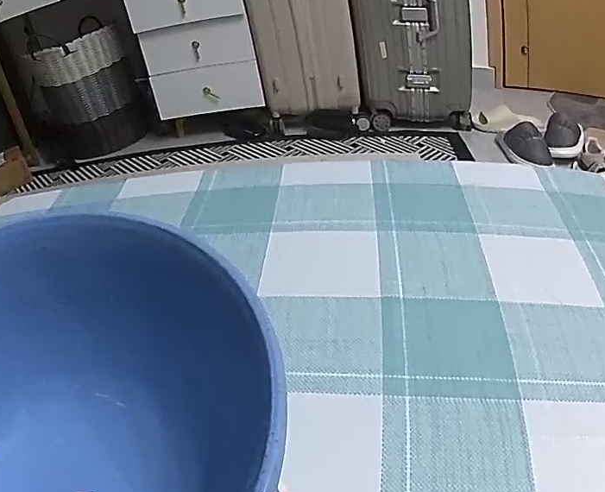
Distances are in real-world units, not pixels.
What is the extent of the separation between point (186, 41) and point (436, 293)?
5.248ft

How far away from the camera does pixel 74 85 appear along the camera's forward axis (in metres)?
1.748

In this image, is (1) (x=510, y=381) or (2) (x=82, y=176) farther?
(2) (x=82, y=176)

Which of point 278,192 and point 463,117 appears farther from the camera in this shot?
point 463,117

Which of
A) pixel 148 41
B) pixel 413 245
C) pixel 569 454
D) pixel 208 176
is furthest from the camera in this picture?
pixel 148 41

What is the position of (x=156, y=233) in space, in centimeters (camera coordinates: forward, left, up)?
(18.3, 5.1, 0.5)

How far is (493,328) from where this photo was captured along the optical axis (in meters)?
0.317

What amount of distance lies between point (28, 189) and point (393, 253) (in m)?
1.761

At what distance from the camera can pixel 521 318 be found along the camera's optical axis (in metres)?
0.322

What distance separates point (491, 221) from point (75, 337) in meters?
0.334

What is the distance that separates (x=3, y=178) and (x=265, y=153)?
0.982 meters

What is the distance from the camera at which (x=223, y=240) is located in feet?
1.371

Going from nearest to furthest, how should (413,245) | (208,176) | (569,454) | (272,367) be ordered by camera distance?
1. (272,367)
2. (569,454)
3. (413,245)
4. (208,176)

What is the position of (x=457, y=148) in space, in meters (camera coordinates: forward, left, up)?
(1.667, -0.510, 0.332)

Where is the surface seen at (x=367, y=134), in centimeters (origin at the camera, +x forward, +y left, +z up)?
(177.8, -22.8, 38.4)

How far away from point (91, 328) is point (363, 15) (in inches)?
64.93

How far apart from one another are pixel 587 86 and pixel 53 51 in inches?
90.02

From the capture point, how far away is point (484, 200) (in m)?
0.441

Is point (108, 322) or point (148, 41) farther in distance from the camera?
point (148, 41)

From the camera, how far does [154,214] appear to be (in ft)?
1.525

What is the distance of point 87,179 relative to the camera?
1.746 metres

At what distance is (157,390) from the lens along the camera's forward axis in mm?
187

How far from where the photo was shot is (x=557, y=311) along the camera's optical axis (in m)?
0.326
